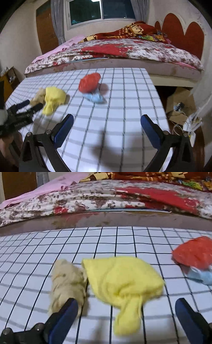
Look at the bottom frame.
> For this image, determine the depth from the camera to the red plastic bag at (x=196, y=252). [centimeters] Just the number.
18.3
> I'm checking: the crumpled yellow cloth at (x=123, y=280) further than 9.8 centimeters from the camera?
yep
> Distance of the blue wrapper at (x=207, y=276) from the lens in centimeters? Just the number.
17.6
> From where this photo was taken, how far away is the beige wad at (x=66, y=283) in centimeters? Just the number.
17.3
